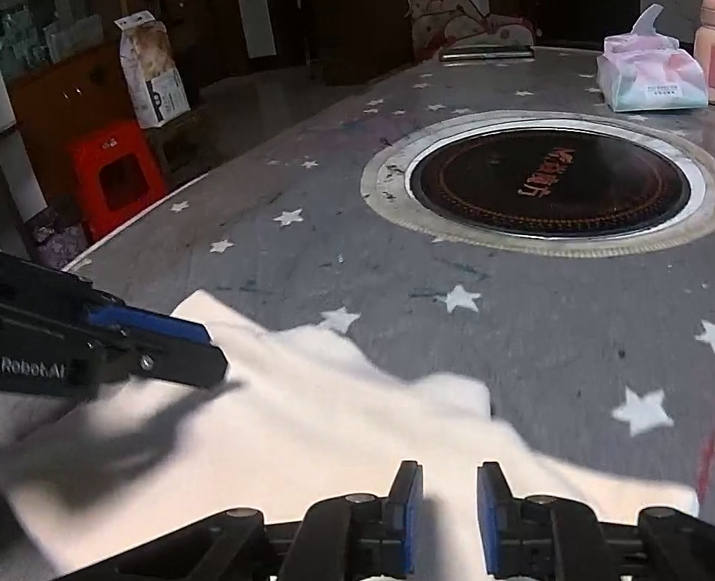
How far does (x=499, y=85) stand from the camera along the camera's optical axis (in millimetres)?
684

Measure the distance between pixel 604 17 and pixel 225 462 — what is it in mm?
4875

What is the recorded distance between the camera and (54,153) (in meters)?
1.849

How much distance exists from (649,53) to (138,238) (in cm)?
56.8

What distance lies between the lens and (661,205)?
0.358 metres

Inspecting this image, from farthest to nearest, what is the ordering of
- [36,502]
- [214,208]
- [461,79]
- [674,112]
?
[461,79] → [674,112] → [214,208] → [36,502]

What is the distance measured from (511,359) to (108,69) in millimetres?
2303

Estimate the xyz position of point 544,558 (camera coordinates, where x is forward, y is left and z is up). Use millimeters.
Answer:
(84, -32, -48)

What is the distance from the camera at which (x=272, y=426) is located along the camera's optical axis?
0.649ft

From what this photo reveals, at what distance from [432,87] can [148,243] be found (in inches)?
17.79

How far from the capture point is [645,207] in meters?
0.359

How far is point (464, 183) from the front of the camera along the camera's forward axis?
1.416ft

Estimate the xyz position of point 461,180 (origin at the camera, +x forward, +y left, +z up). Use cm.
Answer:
(44.0, -8.5, 9.3)

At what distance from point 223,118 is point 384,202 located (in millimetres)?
3472

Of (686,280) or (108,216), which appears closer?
(686,280)

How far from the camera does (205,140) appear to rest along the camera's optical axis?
230.3cm

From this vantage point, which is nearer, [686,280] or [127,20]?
[686,280]

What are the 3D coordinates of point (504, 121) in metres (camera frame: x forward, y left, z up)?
(0.553, -0.153, 0.187)

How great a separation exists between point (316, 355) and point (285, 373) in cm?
1.7

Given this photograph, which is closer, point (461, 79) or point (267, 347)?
point (267, 347)

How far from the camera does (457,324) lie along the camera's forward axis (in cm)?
27.8

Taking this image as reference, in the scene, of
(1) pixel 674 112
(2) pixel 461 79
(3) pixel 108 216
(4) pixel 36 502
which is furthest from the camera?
(3) pixel 108 216

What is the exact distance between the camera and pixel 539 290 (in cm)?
29.0
